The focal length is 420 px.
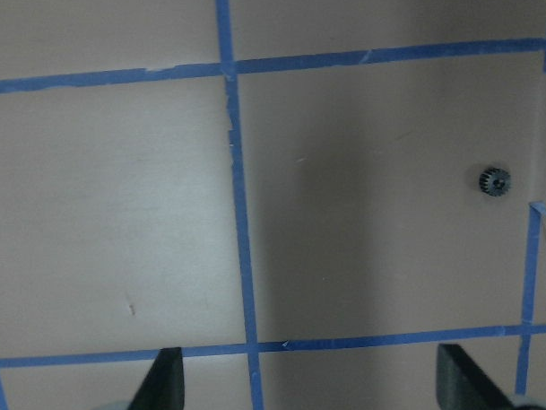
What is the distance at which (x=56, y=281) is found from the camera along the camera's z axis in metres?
0.364

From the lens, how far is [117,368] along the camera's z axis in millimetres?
383

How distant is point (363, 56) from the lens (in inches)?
12.42

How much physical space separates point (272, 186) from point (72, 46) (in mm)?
187

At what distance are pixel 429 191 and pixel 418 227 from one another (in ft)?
0.103

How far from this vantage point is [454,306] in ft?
1.192

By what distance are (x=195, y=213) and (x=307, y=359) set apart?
167mm

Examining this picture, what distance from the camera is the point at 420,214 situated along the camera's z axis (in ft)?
1.130

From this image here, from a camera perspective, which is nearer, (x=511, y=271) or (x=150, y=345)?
(x=511, y=271)

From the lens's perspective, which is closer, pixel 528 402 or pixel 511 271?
pixel 511 271

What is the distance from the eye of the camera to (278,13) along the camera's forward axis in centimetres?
31.0

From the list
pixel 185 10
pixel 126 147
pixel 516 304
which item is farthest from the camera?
pixel 516 304

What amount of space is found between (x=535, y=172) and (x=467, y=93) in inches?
3.43

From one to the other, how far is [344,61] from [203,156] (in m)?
0.133

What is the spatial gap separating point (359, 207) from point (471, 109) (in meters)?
0.114

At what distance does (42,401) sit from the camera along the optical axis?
0.393 m

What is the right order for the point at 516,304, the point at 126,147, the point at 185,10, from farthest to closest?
the point at 516,304 > the point at 126,147 > the point at 185,10

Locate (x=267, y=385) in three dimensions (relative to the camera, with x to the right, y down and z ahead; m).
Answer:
(-0.005, 0.167, 0.385)

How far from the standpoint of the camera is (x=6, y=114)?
33.0cm

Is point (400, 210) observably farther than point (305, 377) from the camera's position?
No

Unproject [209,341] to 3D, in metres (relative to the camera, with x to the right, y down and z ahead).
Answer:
(-0.057, 0.123, 0.375)

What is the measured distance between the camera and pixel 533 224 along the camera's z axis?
345mm

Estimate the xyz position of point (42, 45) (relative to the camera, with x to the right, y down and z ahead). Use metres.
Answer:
(-0.176, -0.122, 0.318)
